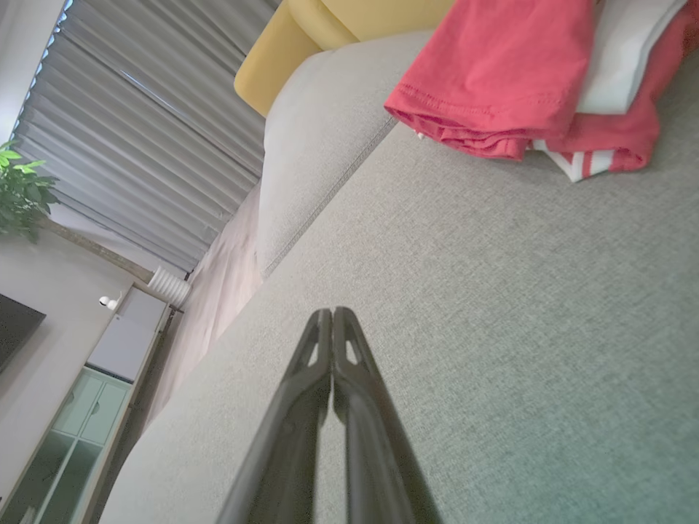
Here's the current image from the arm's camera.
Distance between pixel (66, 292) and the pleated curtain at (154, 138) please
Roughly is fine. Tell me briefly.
Close to 5 feet.

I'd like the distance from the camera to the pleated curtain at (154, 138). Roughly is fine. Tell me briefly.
11 feet, roughly.

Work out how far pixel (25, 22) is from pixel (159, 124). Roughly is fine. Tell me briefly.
The distance is about 4 feet.

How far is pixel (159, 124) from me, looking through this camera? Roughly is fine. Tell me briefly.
About 11 feet.

